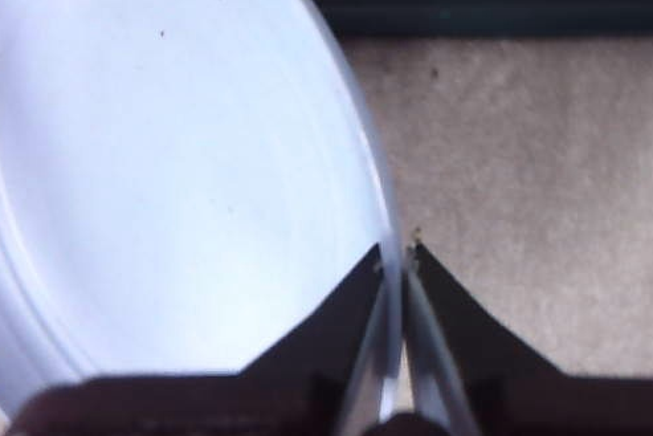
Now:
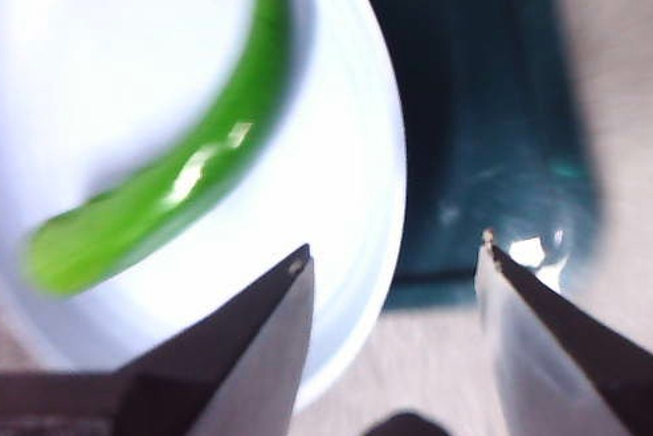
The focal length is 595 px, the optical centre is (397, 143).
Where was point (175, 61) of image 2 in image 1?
out of view
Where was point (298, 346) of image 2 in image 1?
on the gripper
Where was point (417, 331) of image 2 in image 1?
[622, 60]
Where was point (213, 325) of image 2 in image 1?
on the gripper
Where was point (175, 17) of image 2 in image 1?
out of view
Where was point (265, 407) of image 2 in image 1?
on the gripper
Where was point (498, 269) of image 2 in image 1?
on the gripper
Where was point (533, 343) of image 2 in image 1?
on the gripper
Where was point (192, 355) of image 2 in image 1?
on the gripper
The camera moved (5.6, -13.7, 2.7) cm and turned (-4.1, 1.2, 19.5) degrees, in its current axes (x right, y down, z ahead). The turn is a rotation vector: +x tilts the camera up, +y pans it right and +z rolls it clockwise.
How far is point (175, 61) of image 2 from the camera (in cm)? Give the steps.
In image 1: out of view, so can't triangulate
Depth ≈ 21.4 cm
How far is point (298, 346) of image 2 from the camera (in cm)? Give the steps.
In image 1: it moves with the camera, so can't triangulate
Depth ≈ 11.4 cm
